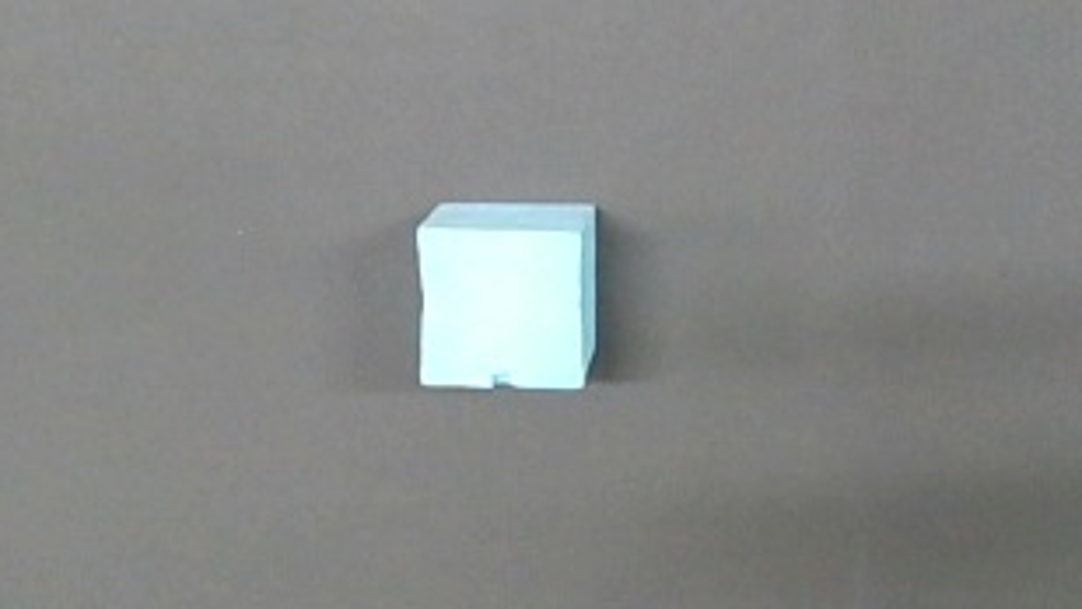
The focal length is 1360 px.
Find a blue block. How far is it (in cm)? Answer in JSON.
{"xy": [509, 271], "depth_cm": 48.9}
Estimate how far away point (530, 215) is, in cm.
52.0
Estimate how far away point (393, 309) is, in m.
0.559
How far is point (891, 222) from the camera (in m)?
0.545
